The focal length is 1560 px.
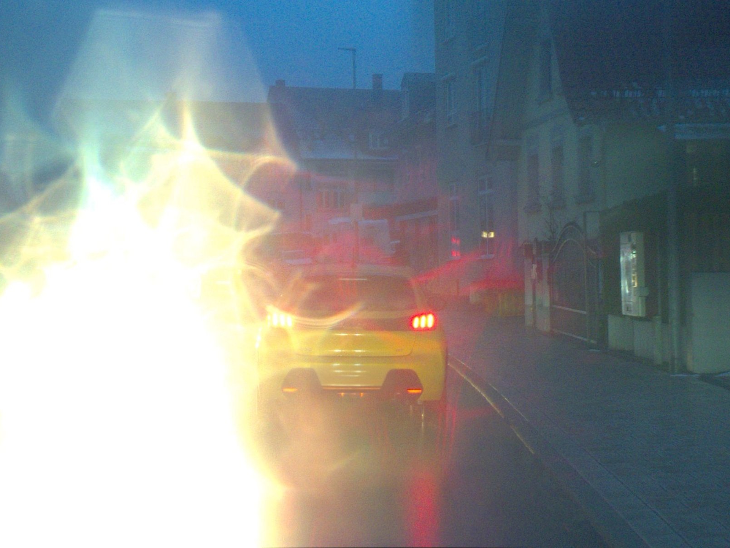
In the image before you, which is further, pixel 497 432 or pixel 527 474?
pixel 497 432

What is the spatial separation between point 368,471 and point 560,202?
2181 centimetres

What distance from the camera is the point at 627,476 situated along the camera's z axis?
10.5 m

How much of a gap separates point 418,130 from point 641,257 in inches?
2050

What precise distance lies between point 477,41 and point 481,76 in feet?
4.00

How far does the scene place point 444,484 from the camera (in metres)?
13.1

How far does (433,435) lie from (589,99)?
17602 millimetres

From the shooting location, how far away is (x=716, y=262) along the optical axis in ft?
59.5

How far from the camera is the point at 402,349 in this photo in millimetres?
13102

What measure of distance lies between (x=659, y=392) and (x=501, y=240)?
29.9 metres

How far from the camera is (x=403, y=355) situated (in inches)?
516

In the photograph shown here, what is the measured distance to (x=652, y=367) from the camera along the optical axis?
19.2 m

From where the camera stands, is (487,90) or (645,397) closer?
(645,397)

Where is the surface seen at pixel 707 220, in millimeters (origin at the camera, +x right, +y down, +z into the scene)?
(3988, -617, 18145)

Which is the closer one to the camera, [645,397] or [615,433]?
[615,433]

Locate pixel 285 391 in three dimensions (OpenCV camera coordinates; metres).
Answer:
(-0.67, 0.97, 13.11)

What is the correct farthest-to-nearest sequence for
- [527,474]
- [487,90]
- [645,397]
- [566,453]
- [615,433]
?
[487,90] → [645,397] → [615,433] → [566,453] → [527,474]

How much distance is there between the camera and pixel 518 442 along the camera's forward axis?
13.1m

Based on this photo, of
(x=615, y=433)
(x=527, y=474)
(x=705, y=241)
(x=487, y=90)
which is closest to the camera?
(x=527, y=474)

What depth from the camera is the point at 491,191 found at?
46.9 metres

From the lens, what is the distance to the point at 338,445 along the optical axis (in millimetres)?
12953

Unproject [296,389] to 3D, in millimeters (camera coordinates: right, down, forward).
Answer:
(-572, 954, 13043)

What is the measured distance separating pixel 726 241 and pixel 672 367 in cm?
172
